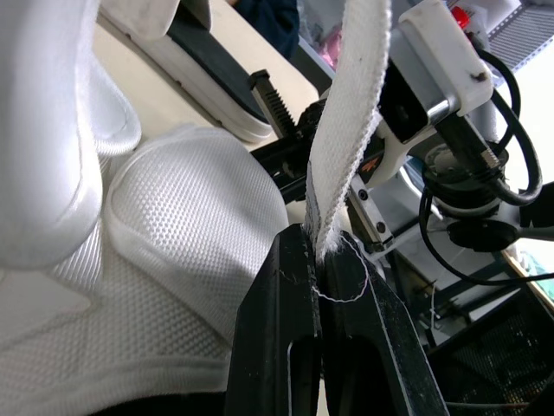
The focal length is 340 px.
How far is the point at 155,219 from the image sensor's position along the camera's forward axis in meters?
0.089

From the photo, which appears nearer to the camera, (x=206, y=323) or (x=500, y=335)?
(x=206, y=323)

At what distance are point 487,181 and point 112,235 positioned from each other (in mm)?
141

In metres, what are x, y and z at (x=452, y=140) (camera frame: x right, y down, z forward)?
(0.071, -0.028, 0.141)

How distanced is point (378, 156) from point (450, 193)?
134 mm

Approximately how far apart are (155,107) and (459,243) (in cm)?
30.6

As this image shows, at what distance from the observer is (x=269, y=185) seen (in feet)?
0.484

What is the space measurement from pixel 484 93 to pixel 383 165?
0.237 feet

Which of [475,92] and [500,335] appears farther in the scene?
[500,335]

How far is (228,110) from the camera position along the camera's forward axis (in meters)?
0.290

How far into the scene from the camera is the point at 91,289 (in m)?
0.078

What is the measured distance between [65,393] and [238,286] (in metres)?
0.045

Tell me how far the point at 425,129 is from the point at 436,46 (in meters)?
0.032

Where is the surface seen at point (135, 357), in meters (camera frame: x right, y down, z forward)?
(-0.031, 0.032, 0.072)

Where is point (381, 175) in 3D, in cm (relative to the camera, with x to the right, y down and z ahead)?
(5.9, -1.9, 19.9)

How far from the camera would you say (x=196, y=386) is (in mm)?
76

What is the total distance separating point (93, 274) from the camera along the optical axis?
0.079 meters

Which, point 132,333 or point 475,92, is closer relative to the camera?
point 132,333

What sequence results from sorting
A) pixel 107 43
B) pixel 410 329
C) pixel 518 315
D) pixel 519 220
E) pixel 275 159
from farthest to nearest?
pixel 518 315 → pixel 519 220 → pixel 107 43 → pixel 275 159 → pixel 410 329

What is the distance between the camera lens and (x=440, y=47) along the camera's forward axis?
0.415ft

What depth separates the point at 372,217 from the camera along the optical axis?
17.3 cm

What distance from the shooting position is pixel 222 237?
10.3 centimetres

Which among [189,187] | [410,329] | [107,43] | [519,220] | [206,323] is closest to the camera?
[410,329]
